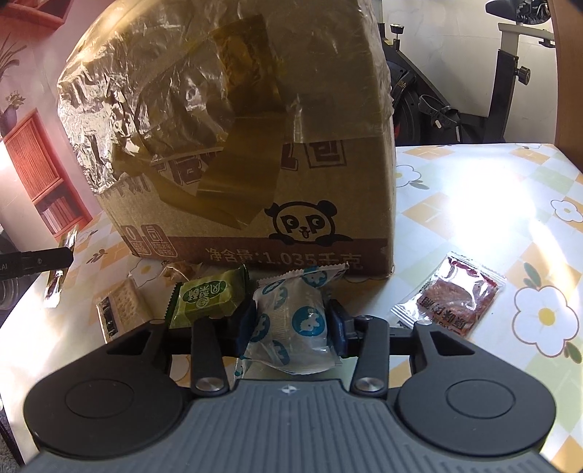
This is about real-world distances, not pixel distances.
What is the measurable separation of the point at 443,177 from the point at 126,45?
30.5 cm

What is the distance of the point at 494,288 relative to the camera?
0.14 m

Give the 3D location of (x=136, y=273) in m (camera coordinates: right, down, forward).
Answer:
(-0.170, 0.038, 0.265)

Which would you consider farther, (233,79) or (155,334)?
(233,79)

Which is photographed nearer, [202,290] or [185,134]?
[185,134]

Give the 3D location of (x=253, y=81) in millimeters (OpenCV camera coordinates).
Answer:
(-18, -76, 114)

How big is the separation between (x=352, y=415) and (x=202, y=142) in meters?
0.15

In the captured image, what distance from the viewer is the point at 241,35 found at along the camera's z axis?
0.10 meters

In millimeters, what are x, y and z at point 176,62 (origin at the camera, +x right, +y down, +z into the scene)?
(-62, -97, 116)

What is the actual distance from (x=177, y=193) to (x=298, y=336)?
135 mm

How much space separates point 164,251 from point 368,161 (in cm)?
20.9

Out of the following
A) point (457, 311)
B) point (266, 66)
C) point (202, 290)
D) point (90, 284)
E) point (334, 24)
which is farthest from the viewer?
point (90, 284)

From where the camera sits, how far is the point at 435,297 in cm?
14.9

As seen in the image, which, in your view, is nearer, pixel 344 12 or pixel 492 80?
pixel 344 12

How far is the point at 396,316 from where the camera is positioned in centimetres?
14.8

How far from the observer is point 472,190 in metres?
0.22

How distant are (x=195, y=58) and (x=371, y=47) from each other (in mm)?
87

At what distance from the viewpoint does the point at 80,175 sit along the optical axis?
2.287 ft

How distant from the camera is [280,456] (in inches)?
1.41

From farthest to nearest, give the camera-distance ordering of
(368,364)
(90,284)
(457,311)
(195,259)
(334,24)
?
(90,284)
(195,259)
(457,311)
(334,24)
(368,364)

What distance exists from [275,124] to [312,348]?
0.10 metres

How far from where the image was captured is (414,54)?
950 mm

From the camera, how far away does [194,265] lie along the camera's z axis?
23.3 centimetres
